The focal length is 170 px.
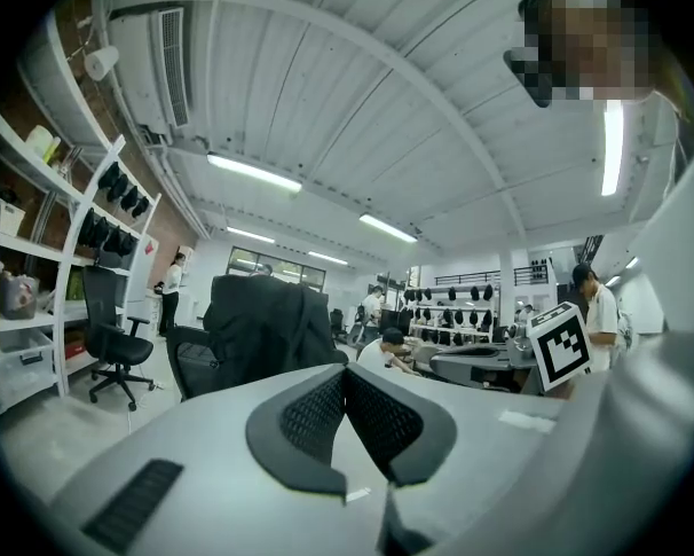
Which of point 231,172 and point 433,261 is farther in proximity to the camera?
point 433,261

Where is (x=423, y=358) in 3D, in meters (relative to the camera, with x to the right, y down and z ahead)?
(1.204, 1.275, 2.485)

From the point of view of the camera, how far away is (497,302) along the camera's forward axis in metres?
2.799

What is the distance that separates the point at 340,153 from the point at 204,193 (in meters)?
3.137

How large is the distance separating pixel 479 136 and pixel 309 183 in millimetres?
2250

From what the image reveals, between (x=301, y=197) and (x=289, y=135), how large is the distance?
130.7 cm

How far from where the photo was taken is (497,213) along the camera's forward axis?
220.9cm

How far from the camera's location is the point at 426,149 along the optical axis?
61.47 inches

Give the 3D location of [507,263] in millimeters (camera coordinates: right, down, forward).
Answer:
(3210, -287, 2725)

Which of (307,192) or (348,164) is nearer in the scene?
(348,164)

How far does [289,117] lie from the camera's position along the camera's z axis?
1385mm

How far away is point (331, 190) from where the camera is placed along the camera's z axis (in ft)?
8.534

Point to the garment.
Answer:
(268, 325)

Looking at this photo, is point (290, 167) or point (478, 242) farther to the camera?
point (478, 242)

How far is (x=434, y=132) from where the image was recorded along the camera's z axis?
1.328m

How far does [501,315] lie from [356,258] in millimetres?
3802

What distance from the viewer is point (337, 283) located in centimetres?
562.5

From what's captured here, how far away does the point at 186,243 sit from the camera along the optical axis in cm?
359.5
